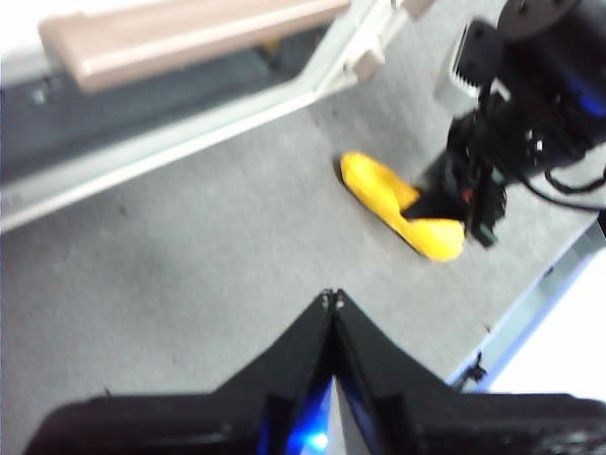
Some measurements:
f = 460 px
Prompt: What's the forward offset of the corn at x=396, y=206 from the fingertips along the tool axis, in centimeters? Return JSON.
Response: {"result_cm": 27.1}

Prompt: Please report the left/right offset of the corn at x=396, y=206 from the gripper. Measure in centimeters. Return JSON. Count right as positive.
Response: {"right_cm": 5.4}

